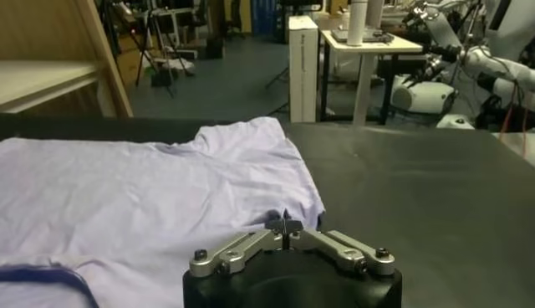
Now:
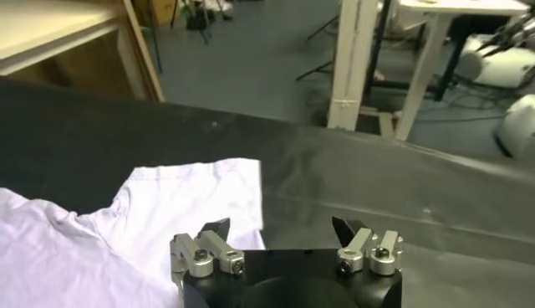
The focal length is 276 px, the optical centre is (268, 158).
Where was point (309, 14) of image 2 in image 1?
[264, 67]
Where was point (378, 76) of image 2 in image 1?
[329, 112]
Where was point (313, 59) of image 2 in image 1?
[271, 103]
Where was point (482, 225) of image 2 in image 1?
[388, 157]
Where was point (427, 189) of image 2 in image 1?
[355, 145]
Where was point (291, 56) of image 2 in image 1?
[252, 102]
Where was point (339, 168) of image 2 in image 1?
[297, 141]
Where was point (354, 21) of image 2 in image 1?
[300, 62]
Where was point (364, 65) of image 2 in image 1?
[313, 98]
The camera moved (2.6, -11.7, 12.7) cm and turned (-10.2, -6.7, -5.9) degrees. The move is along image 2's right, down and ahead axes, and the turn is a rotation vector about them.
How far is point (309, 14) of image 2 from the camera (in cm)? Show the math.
In image 1: (264, 67)
Lens distortion: small
Corrected for the turn = (264, 67) rotated by (10.2, 6.7, 5.9) degrees = (310, 9)
Disparity in y = 9 − 14 = -5 px, too small to triangulate
Depth by eye ≈ 374.5 cm
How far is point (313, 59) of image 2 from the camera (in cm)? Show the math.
In image 1: (271, 103)
Lens distortion: small
Corrected for the turn = (271, 103) rotated by (10.2, 6.7, 5.9) degrees = (313, 51)
Disparity in y = 51 − 59 = -8 px, too small to triangulate
Depth by eye ≈ 258.6 cm
